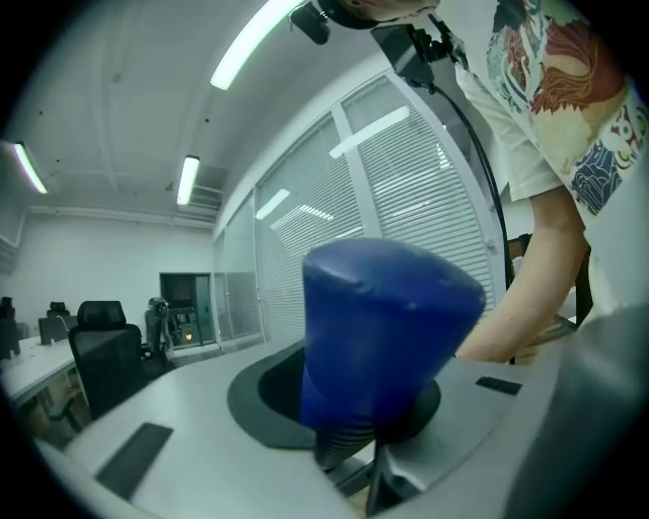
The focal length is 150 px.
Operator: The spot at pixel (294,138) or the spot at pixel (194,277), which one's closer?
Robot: The spot at pixel (294,138).
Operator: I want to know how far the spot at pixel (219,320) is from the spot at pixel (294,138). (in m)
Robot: About 3.76 m.
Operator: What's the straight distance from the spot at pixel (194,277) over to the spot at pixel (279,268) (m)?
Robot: About 3.58 m.
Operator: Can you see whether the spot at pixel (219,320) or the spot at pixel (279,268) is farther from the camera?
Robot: The spot at pixel (219,320).
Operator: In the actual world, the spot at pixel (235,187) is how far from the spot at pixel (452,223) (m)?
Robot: About 2.99 m.
